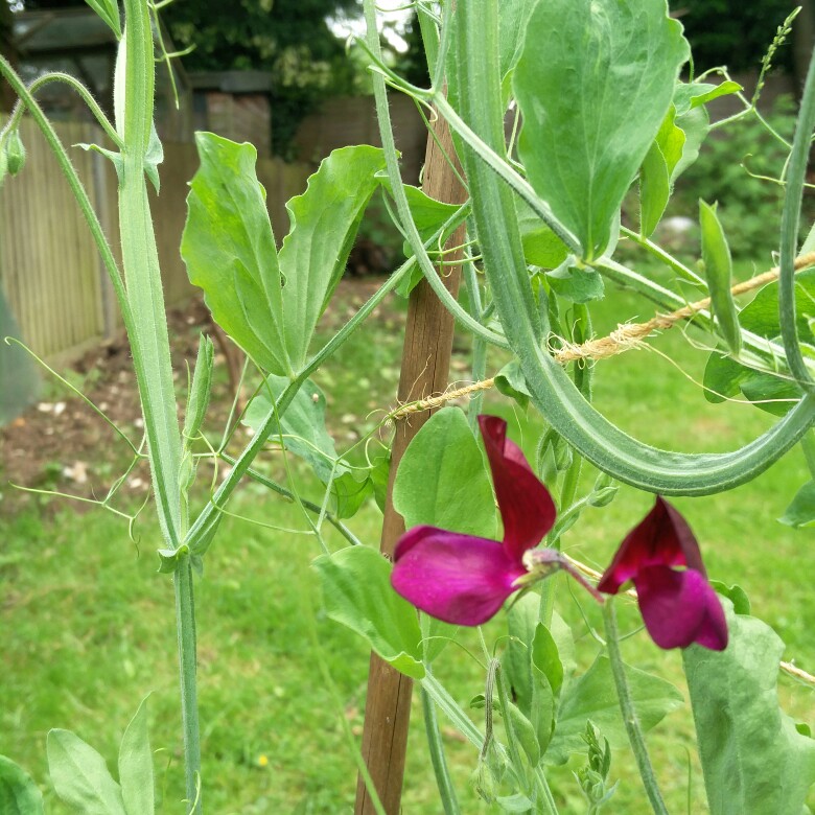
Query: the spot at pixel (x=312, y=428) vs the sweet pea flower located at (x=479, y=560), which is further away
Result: spot at pixel (x=312, y=428)
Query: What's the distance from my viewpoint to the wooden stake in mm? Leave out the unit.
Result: 525
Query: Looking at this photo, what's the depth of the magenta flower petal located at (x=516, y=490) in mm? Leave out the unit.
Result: 328
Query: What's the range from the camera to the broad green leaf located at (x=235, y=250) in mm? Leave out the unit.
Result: 437
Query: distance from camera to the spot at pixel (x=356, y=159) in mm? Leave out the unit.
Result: 447
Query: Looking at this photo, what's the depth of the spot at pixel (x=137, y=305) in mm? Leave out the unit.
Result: 446
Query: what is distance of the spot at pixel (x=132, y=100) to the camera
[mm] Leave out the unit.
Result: 446
